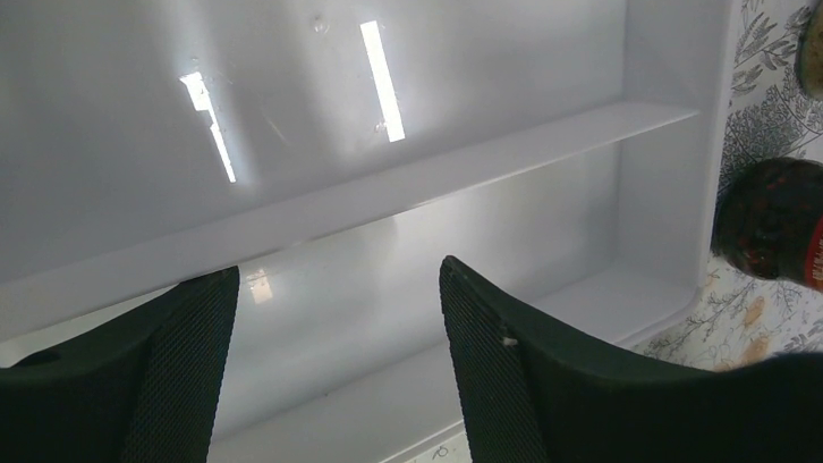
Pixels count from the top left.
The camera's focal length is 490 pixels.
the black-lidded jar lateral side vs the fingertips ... right
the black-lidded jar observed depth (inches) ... 9
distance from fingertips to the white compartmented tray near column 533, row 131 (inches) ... 4
